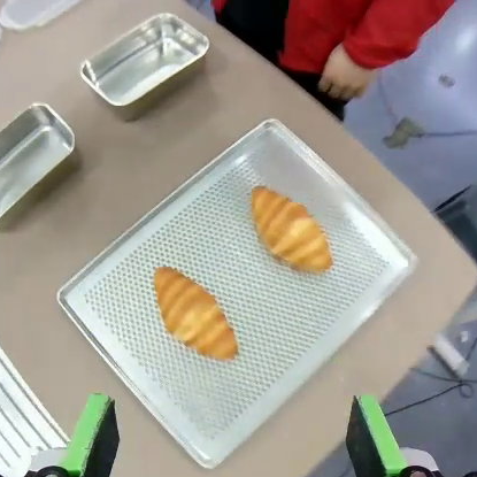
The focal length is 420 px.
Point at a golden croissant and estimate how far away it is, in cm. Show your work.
Location: (193, 316)
Edges: (154, 277), (233, 356)
Size in the image = sqrt((233 - 154)^2 + (356 - 277)^2) = 112 px
Physical size: about 14.2 cm
Distance = focal length * physical size / size in the image = 420 * 14.2 / 112 = 53.2 cm
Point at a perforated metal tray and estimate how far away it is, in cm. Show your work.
Location: (291, 316)
Edges: (129, 386), (347, 185)
Size in the image = sqrt((347 - 129)^2 + (386 - 185)^2) = 297 px
Physical size: about 41.1 cm
Distance = focal length * physical size / size in the image = 420 * 41.1 / 297 = 58.1 cm
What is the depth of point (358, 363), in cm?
53.7
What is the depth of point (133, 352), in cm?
52.6
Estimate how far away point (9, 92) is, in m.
0.605
